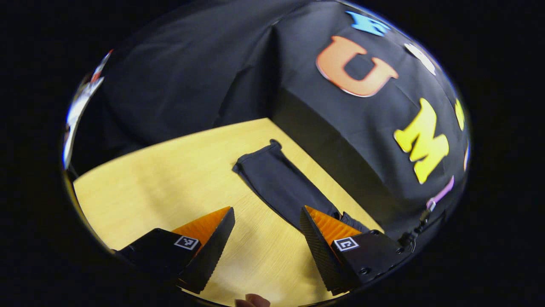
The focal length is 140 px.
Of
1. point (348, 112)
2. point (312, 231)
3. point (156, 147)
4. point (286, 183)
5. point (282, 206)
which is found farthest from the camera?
point (348, 112)

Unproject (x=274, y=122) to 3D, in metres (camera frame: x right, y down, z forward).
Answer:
(0.013, -0.189, 0.644)

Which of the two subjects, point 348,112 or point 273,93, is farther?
point 273,93

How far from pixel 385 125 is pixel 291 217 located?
50.8 centimetres

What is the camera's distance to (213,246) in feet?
0.245

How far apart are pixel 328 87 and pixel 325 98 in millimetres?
53

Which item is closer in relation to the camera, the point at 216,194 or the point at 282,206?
the point at 216,194

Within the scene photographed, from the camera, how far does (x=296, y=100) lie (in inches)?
20.00

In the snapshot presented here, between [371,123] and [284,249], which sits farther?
[371,123]

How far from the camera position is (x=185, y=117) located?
58.7 cm

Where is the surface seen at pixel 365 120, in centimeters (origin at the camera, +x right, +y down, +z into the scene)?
(36.0, -15.9, 41.9)

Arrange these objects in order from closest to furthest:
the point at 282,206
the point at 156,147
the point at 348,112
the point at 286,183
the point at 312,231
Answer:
the point at 312,231 < the point at 156,147 < the point at 282,206 < the point at 286,183 < the point at 348,112

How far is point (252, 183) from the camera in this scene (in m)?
0.302

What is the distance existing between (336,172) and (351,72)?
1.664 feet

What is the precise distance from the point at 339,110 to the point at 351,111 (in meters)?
0.051

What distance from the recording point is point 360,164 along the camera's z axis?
49.4cm

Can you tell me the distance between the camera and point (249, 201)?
270 mm

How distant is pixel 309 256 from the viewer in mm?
228

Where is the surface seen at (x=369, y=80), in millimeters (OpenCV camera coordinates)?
(379, -338, 348)

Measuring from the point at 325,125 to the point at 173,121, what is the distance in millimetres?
748

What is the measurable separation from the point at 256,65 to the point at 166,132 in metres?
0.628

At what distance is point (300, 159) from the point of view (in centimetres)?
55.2

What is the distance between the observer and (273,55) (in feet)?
1.488
